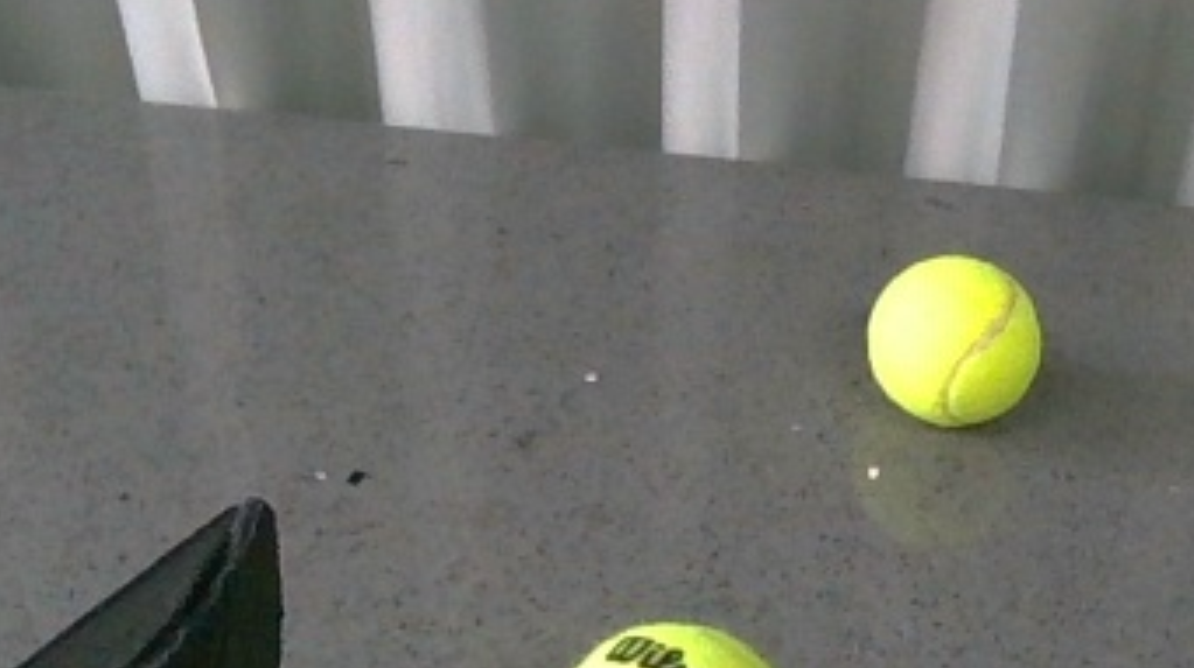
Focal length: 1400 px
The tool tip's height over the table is 265 mm.
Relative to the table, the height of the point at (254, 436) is 0 mm.
